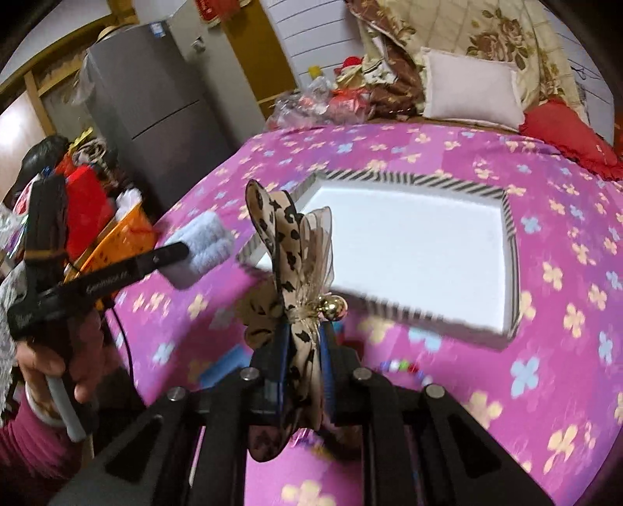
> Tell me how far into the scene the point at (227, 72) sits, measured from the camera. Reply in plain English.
The point at (227, 72) appears at a camera distance of 1163 millimeters.
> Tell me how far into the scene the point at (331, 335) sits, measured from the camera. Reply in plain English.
The point at (331, 335) appears at a camera distance of 106 millimeters.
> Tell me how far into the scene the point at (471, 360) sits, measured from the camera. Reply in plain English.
The point at (471, 360) appears at a camera distance of 160 millimeters.
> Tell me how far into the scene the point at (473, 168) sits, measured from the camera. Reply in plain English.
The point at (473, 168) appears at a camera distance of 333 millimeters.
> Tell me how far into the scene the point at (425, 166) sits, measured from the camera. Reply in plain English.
The point at (425, 166) appears at a camera distance of 368 millimeters.
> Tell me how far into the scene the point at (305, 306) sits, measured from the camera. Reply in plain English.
The point at (305, 306) appears at a camera distance of 117 millimeters.
